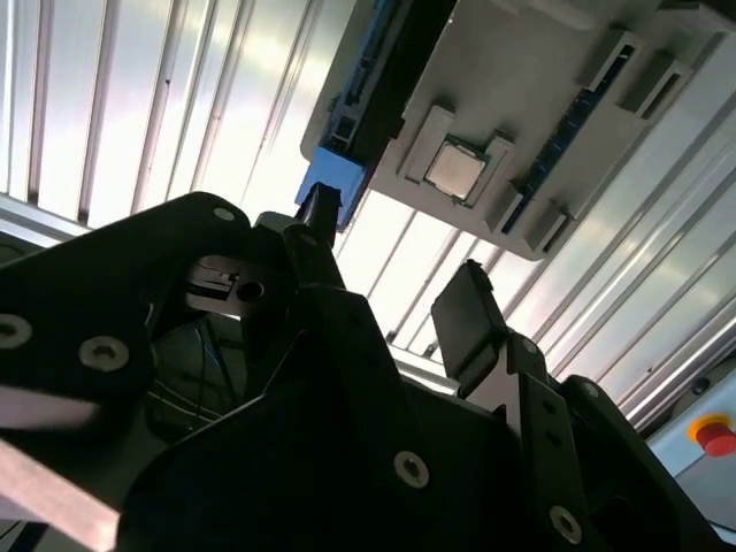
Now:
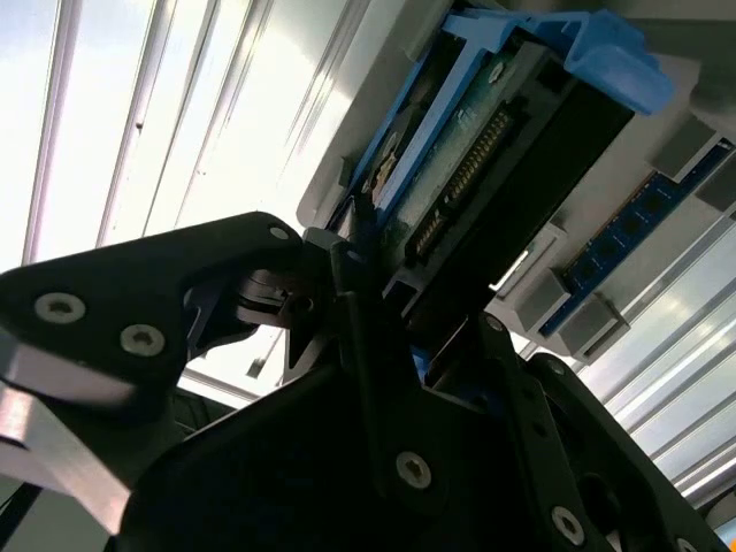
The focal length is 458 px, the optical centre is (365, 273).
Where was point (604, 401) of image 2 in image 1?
[571, 303]
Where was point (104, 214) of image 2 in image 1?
[142, 158]
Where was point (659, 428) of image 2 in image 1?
[623, 326]
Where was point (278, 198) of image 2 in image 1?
[280, 134]
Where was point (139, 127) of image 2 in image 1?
[168, 82]
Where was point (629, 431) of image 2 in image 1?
[598, 331]
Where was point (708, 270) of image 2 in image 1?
[642, 173]
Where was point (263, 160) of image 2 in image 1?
[266, 102]
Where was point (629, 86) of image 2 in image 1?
out of view
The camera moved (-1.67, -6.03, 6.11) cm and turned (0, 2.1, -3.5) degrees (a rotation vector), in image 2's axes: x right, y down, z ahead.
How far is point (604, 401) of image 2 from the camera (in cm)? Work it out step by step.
Match in image 1: (571, 303)
Lens distortion: small
Corrected for the turn = (571, 303) rotated by (0, -2.1, 3.5) degrees = (549, 314)
Parallax in y = 314 - 401 = -87 px
Pixels from centre = 314 - 273 = 41 px
Depth = (focal length * move down - pixels from centre * move ahead) / parallax = (458 * (-6.03) - 41 * 6.11) / (-87) = (-2761.74 - 250.51) / (-87) = -3012.25 / (-87) = 34.6 cm
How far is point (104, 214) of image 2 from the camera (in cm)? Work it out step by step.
Match in image 1: (142, 158)
Lens distortion: small
Corrected for the turn = (142, 158) rotated by (0, -2.1, 3.5) degrees = (129, 142)
Parallax in y = 142 - 214 = -72 px
Pixels from centre = 142 - 273 = -131 px
Depth = (focal length * move down - pixels from centre * move ahead) / parallax = (458 * (-6.03) - (-131) * 6.11) / (-72) = (-2761.74 - (-800.41)) / (-72) = -1961.33 / (-72) = 27.2 cm
